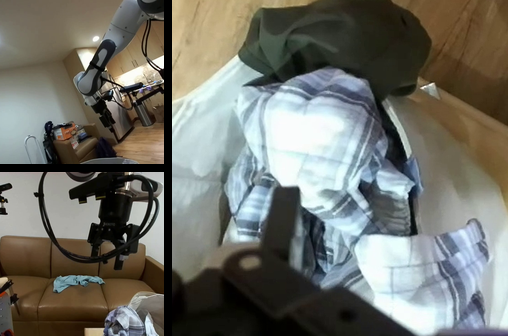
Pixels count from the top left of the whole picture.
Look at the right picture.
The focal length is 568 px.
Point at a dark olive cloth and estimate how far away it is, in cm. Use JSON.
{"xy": [357, 32], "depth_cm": 44.8}
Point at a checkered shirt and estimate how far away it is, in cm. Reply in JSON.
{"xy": [322, 139], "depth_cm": 40.3}
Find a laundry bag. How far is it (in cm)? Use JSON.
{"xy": [186, 166], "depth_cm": 52.6}
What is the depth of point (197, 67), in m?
1.243
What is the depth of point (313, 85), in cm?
41.3
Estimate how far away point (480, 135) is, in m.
0.735
